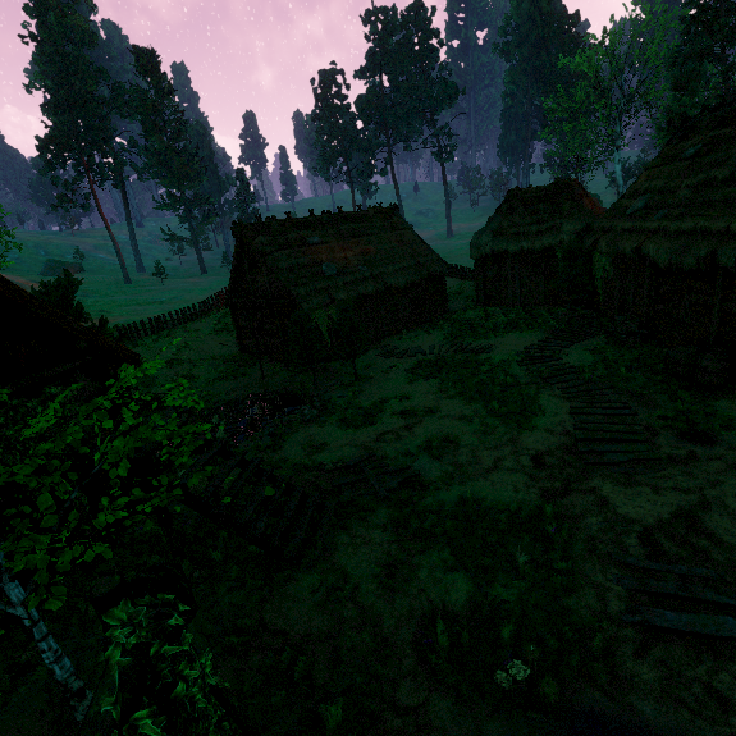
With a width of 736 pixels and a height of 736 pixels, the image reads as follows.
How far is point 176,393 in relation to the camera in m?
5.33

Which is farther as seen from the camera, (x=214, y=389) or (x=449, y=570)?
(x=214, y=389)

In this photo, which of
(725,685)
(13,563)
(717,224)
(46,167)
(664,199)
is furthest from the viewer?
(46,167)

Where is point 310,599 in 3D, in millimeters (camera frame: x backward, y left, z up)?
(-6371, 899, -3637)

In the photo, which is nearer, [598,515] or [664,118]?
[598,515]

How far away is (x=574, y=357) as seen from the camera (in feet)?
49.1

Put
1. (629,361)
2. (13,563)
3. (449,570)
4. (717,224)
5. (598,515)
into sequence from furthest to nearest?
1. (629,361)
2. (717,224)
3. (598,515)
4. (449,570)
5. (13,563)

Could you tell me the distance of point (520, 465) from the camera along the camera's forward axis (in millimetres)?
9174

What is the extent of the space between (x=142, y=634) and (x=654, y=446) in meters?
10.3

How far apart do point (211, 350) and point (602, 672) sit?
28.3 meters

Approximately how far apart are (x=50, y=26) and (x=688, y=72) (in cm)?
7934

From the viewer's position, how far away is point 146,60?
6049 centimetres

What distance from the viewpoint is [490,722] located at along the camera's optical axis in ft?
14.9

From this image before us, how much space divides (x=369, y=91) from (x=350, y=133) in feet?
21.9

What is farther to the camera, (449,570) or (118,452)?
(449,570)

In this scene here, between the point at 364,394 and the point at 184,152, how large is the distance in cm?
6811

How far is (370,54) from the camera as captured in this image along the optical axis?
216ft

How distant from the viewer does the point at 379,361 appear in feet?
67.5

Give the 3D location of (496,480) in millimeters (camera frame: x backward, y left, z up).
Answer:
(-8777, -2766, -2440)

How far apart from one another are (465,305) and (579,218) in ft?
28.0

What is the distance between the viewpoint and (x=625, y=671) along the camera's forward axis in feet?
15.6

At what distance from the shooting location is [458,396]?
528 inches

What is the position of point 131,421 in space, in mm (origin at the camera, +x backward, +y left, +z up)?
(-5250, 3023, -693)
